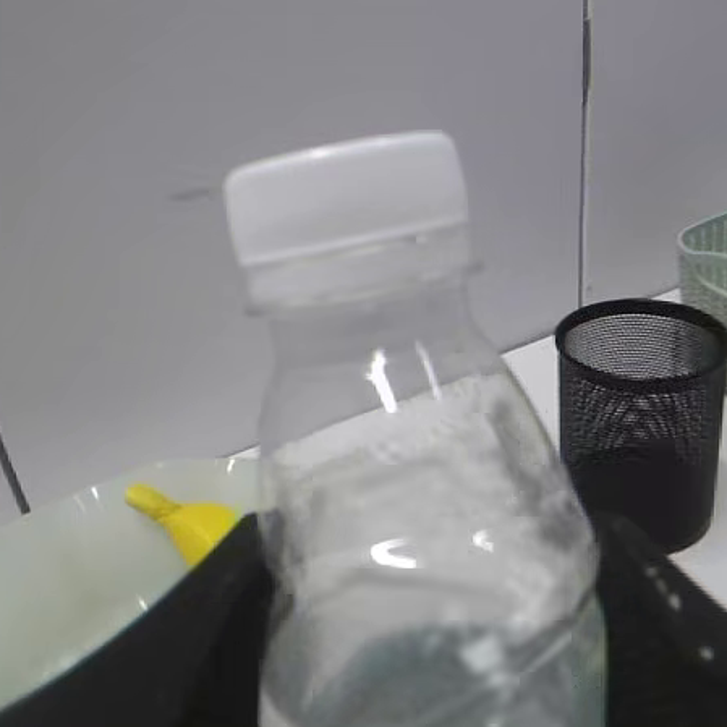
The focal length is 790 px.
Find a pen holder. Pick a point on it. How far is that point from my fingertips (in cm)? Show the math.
Where the fingertips would meet: pixel (434, 591), depth ~ 12.0 cm
Pen holder: pixel (643, 412), depth ~ 35.3 cm
Ahead = object depth - fingertip depth = 35.3 - 12.0 = 23.3 cm
Right of the fingertips ~ 9.8 cm
Down from the fingertips ~ -1.1 cm
Straight-line distance = sqrt(ahead**2 + right**2 + down**2) = sqrt(23.3**2 + 9.8**2 + (-1.1)**2) = 25.3 cm
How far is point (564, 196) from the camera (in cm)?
55.2
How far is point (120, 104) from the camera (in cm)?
38.8
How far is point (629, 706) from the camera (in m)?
0.10
